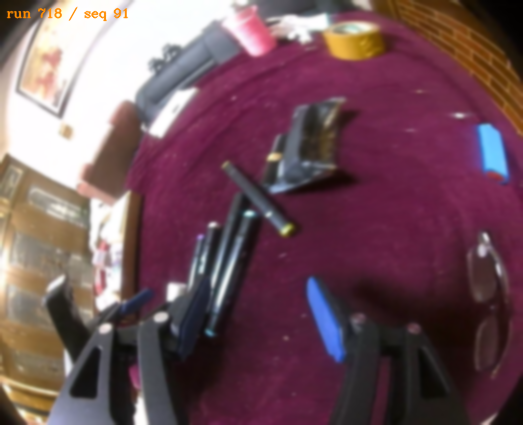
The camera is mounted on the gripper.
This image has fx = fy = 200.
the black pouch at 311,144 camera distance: 181 mm
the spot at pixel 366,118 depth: 189 mm
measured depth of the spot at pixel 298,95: 261 mm
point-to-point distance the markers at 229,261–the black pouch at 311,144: 149 mm
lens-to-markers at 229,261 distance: 212 mm
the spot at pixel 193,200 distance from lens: 307 mm
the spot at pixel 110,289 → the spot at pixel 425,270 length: 515 mm
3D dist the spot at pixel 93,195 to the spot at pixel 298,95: 1579 mm
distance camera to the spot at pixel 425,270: 119 mm
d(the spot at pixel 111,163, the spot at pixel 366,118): 1675 mm
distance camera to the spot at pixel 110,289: 332 mm
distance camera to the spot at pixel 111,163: 1207 mm
